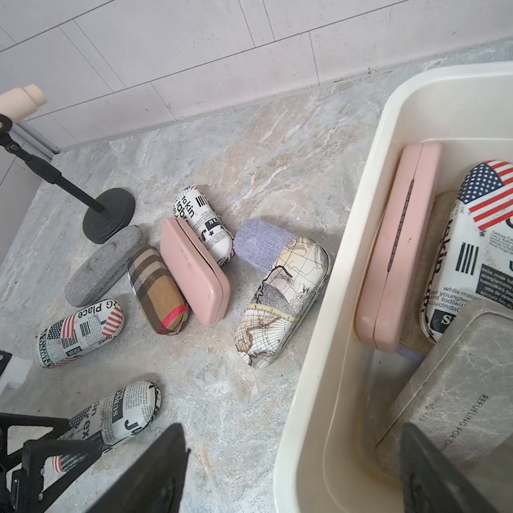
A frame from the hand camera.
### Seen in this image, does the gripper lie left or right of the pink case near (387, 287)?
left

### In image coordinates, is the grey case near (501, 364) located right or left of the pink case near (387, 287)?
right

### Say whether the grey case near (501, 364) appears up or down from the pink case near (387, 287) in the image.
down

